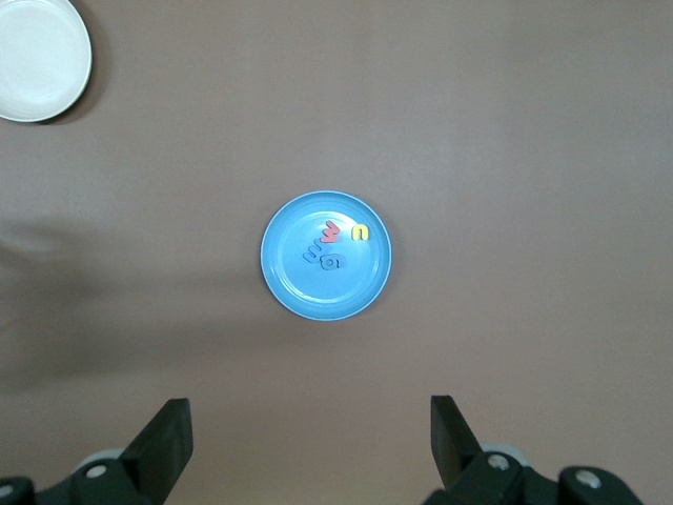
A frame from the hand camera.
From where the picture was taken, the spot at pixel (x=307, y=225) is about 63 cm away.
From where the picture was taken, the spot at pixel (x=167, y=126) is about 62 cm away.
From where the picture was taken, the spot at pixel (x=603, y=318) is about 66 cm away.
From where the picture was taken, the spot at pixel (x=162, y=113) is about 61 cm away.
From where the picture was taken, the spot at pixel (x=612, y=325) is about 66 cm away.
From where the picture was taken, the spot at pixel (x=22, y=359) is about 64 cm away.
